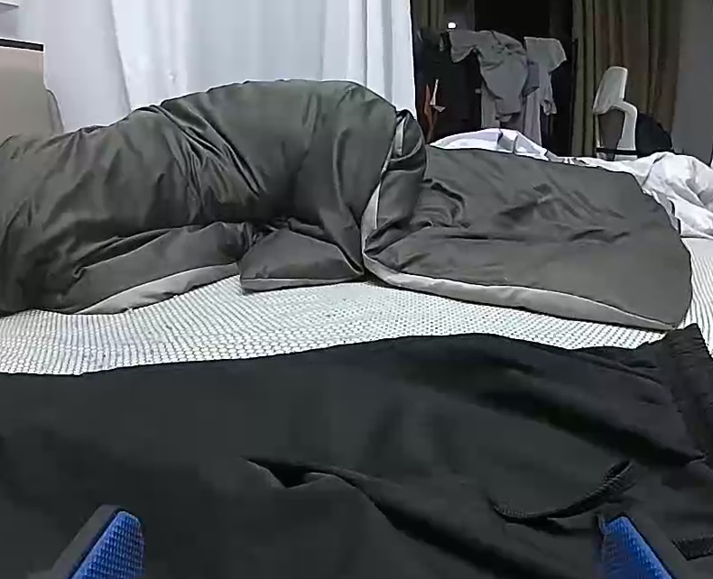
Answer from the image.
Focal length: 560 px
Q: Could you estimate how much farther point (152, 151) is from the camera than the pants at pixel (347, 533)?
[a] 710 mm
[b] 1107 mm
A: a
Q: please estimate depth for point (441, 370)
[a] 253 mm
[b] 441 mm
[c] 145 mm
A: b
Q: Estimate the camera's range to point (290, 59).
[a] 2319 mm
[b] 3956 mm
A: a
